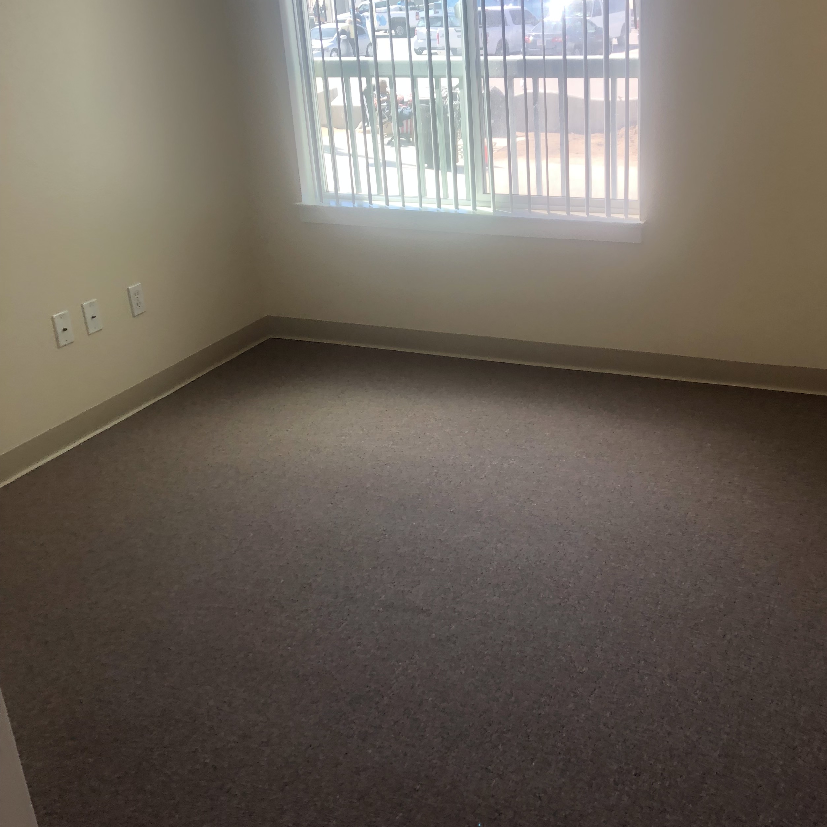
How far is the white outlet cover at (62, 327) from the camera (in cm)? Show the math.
Edges: (59, 311), (66, 346)
Real span ~ 12.1 cm
Span in pixels = sqrt((66 - 59)**2 + (346 - 311)**2) = 36 px
Focal length ~ 970 px
Distance from the camera = focal length * real span / span in pixels = 970 * 12.1 / 36 = 326.0 cm
